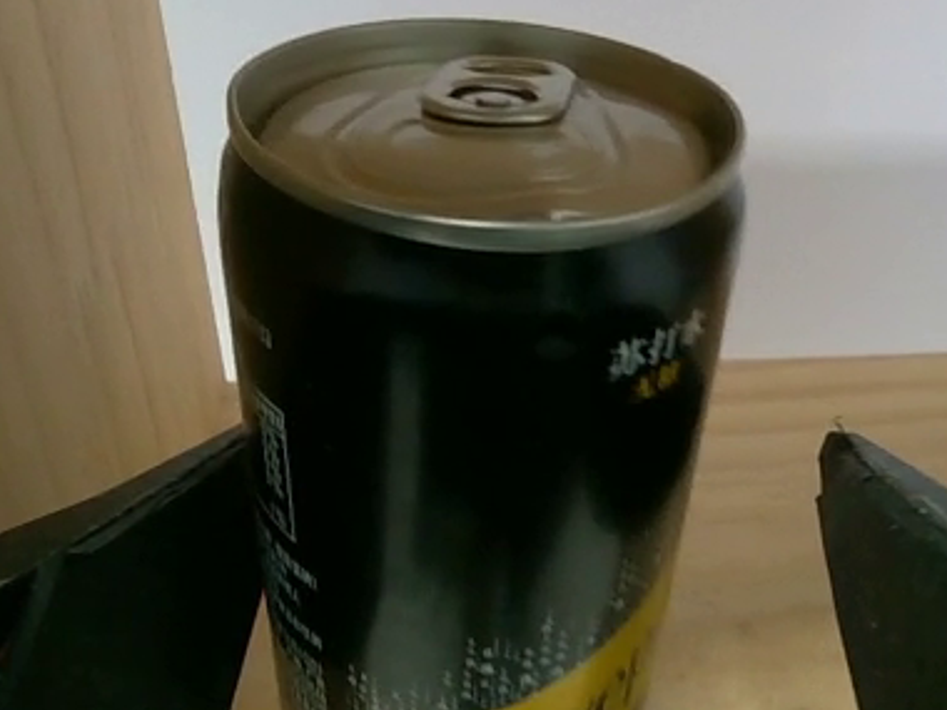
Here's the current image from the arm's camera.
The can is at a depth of 8.1 centimeters.
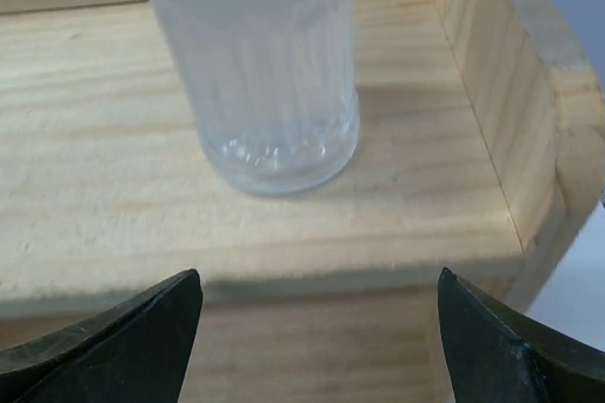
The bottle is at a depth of 12.0 centimeters.
